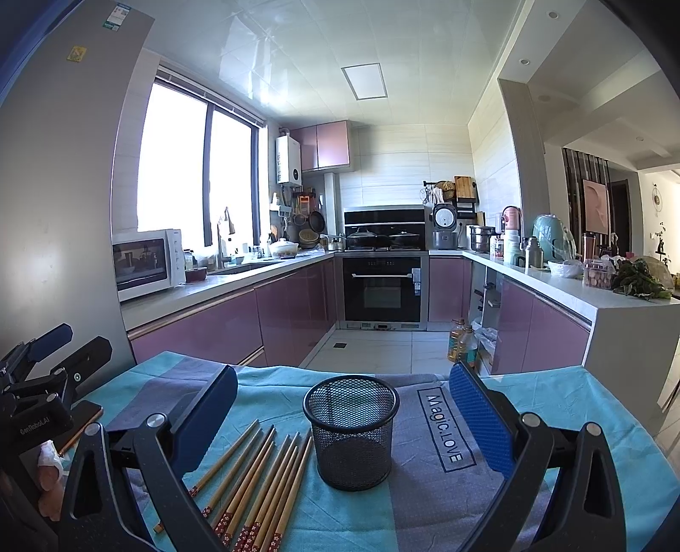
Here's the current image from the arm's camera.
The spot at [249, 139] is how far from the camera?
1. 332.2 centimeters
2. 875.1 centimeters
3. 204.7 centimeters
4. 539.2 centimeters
3
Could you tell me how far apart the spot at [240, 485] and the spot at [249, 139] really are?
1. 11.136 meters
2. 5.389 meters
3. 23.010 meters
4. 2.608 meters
4
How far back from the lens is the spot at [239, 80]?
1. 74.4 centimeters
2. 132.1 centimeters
2
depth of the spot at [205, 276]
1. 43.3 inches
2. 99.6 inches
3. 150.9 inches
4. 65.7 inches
1
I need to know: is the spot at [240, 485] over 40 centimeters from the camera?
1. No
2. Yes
1
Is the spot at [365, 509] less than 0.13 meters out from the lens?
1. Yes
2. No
2
